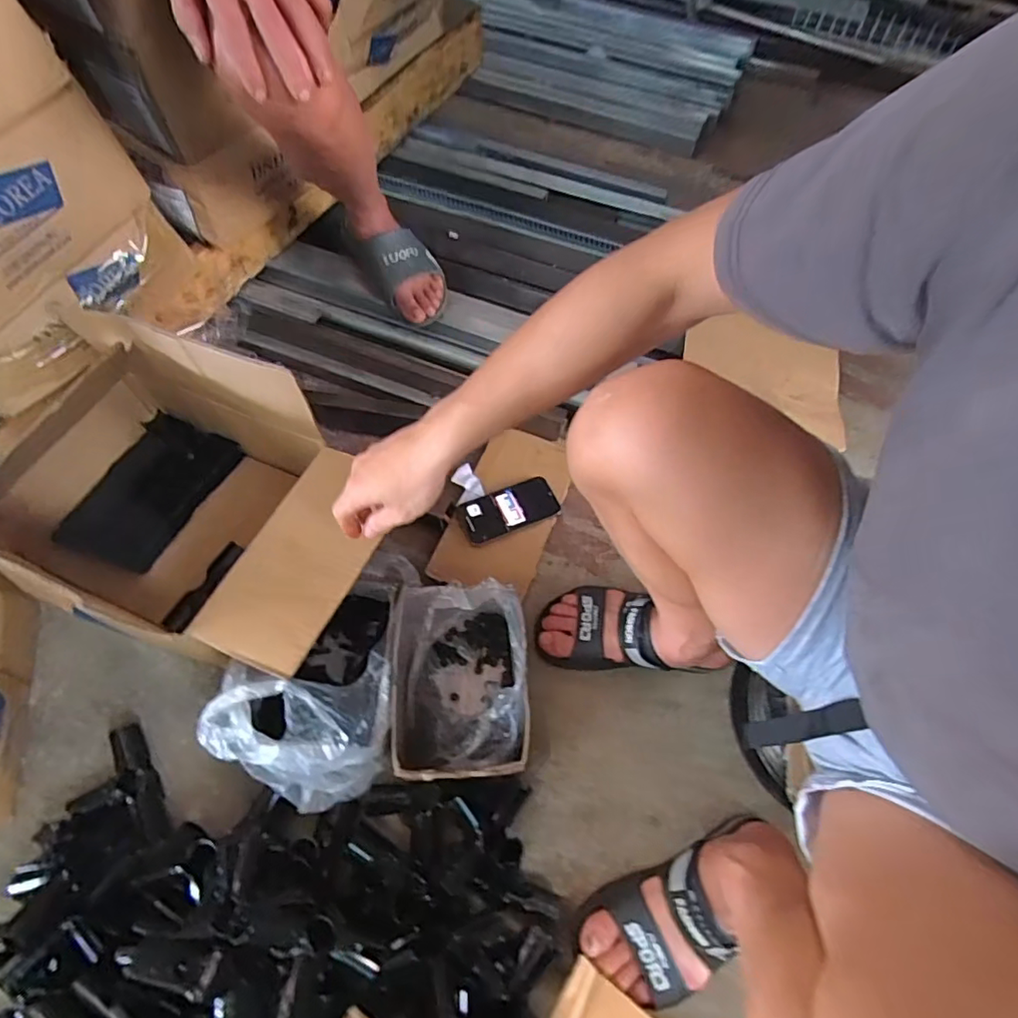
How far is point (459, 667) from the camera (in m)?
0.606
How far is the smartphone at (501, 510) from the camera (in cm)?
81.6
